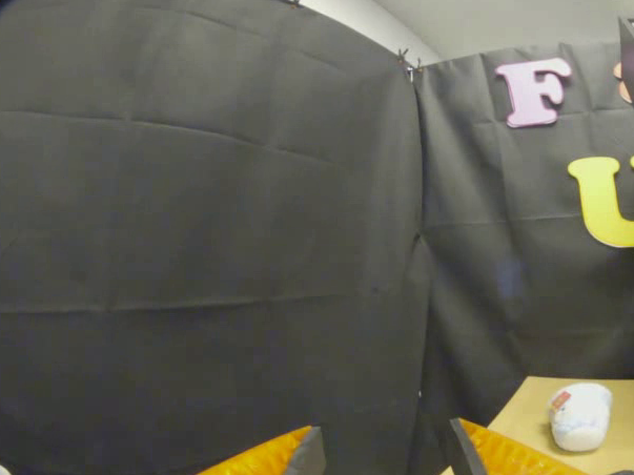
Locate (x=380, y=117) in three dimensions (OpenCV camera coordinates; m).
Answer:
(0.209, -0.497, 1.128)

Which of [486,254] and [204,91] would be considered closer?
[204,91]

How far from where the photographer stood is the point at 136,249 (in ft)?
1.933

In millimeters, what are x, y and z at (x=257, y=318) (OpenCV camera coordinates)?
(-139, 203, 725)

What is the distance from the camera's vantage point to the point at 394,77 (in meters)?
1.254

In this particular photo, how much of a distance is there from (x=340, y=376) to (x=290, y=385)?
0.517 feet

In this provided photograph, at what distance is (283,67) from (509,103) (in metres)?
0.825

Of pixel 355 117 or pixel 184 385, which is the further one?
pixel 355 117

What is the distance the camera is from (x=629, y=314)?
63.7cm

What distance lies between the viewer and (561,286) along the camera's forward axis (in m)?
0.808

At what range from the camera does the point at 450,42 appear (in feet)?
8.510

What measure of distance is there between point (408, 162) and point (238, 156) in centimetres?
66.3

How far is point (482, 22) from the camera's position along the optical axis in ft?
6.985

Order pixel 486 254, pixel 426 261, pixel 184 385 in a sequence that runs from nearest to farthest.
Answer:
pixel 184 385, pixel 486 254, pixel 426 261

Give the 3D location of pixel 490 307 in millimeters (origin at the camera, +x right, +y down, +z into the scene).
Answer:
(564, 260, 971)

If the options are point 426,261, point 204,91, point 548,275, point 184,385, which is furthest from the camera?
point 426,261

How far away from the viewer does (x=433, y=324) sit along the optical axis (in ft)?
3.549

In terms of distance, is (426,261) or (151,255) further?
(426,261)

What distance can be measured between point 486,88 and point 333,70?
0.612 metres

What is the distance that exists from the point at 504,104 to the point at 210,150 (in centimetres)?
104.0

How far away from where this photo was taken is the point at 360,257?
0.948 meters

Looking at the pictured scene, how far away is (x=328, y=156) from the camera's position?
36.97 inches

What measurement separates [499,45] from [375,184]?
277.0cm
